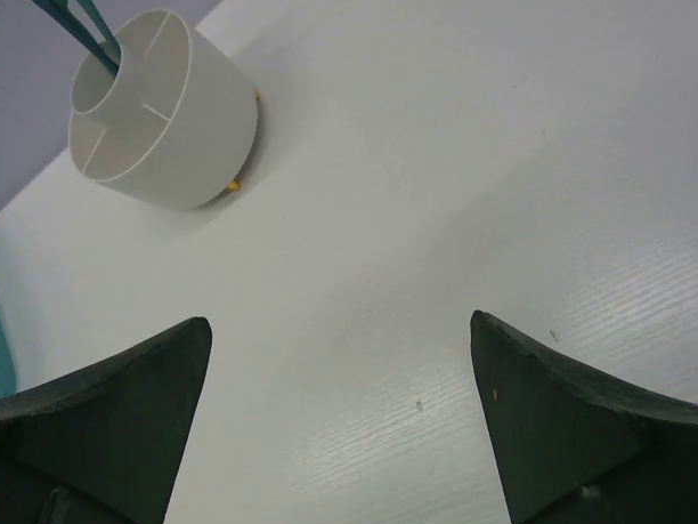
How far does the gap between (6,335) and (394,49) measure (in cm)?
55.1

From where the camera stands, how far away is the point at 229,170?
1.251 feet

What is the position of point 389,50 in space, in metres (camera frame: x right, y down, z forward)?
(0.033, -0.171, 0.366)

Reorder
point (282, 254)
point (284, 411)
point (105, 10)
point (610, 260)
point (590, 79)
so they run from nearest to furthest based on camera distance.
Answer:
1. point (610, 260)
2. point (590, 79)
3. point (284, 411)
4. point (282, 254)
5. point (105, 10)

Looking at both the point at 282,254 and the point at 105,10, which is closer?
the point at 282,254

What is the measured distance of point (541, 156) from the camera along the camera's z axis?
0.285m

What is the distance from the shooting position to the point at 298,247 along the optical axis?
0.360 metres

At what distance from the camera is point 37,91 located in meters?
0.509

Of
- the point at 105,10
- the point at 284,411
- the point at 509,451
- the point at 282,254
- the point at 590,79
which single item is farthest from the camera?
the point at 105,10

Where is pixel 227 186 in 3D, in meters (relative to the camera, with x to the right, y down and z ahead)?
(-0.107, -0.066, 0.400)

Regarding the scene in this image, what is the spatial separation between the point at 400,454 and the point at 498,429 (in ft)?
0.577

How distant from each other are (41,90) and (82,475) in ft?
1.876

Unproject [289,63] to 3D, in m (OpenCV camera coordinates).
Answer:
(-0.056, -0.184, 0.420)

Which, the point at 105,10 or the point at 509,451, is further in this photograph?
the point at 105,10

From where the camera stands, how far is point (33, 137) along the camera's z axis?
0.557 meters

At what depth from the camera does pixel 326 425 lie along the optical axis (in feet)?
1.015

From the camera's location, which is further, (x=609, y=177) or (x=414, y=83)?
(x=414, y=83)

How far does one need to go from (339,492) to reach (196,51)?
332 mm

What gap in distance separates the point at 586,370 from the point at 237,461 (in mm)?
304

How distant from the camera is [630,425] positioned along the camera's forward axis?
2.46 inches

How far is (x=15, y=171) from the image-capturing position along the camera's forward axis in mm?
590

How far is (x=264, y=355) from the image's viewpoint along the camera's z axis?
35.0cm

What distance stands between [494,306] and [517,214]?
60 mm
